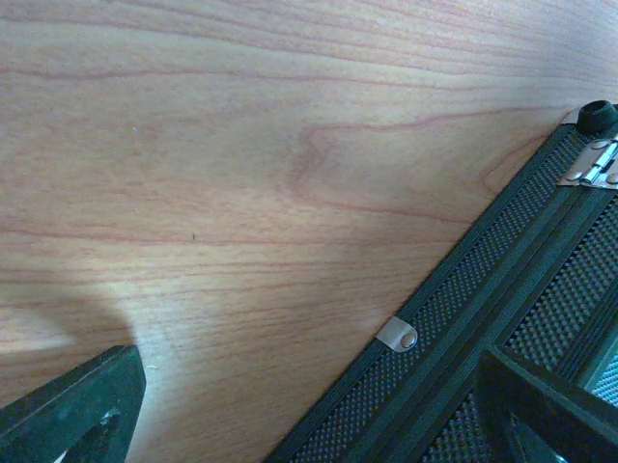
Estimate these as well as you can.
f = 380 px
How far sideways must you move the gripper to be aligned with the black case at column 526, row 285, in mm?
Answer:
The sideways correction needed to align the end effector with the black case at column 526, row 285 is 73 millimetres to the right.
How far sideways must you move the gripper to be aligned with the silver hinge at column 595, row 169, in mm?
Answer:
The sideways correction needed to align the end effector with the silver hinge at column 595, row 169 is 110 millimetres to the right.
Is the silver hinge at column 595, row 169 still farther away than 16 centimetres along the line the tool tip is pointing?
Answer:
No.
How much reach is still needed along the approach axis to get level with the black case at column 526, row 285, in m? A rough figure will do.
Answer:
The remaining forward travel before the fingers are even with the black case at column 526, row 285 is 0.04 metres.
